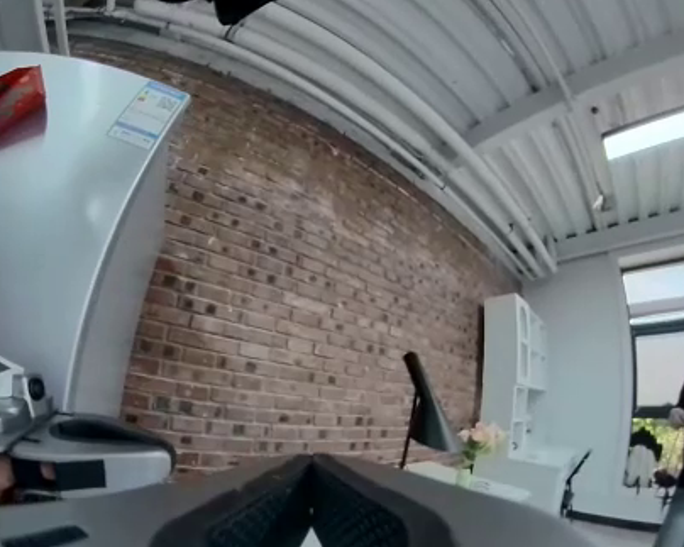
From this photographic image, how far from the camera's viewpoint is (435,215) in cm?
193.2

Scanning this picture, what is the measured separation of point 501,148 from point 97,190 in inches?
95.29

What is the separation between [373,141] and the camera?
1.672 meters

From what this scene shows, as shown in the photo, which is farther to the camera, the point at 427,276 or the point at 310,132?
the point at 427,276

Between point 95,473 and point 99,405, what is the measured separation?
34.8 cm

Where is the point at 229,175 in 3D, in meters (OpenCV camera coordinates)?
(-0.461, -0.427, 1.010)

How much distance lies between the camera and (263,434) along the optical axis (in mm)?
791

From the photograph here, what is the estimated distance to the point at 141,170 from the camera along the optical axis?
269 mm

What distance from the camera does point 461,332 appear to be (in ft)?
5.757

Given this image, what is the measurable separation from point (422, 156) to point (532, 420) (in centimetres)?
273.5

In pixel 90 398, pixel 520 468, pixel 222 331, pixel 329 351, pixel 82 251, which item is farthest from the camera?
pixel 520 468

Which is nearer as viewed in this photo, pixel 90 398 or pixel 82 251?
pixel 82 251

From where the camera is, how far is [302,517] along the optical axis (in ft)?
0.254

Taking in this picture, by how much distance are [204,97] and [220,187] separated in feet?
1.767

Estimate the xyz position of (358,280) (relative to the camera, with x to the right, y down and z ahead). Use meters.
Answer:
(0.080, 0.032, 1.265)

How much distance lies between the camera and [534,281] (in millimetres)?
2788

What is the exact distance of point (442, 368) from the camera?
1525 millimetres

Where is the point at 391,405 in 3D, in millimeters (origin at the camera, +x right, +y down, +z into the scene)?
(270, 669, 1196)

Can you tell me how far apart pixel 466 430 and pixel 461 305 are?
1162mm

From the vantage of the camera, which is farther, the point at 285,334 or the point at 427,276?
the point at 427,276

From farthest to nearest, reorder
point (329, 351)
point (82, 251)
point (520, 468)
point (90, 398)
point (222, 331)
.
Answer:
point (520, 468)
point (329, 351)
point (222, 331)
point (90, 398)
point (82, 251)

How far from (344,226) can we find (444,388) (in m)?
1.178

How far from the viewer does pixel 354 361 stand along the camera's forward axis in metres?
1.127
